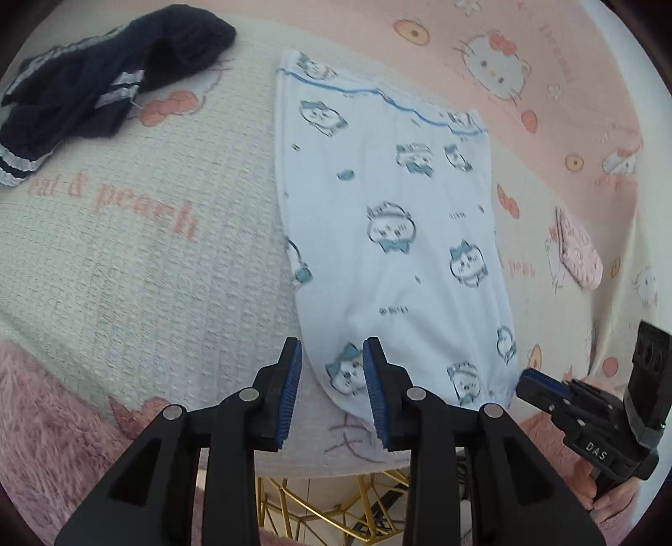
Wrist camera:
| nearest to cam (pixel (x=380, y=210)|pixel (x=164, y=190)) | pixel (x=164, y=190) |
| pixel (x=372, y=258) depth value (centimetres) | 17.8 |
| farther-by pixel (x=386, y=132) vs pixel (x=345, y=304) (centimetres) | 5.9 |
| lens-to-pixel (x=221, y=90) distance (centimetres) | 17.5 |
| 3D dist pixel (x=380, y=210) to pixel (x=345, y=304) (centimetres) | 7.9 |
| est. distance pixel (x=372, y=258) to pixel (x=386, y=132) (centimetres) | 14.2 |
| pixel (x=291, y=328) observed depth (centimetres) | 16.8 |
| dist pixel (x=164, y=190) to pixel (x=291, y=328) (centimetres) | 13.5 |
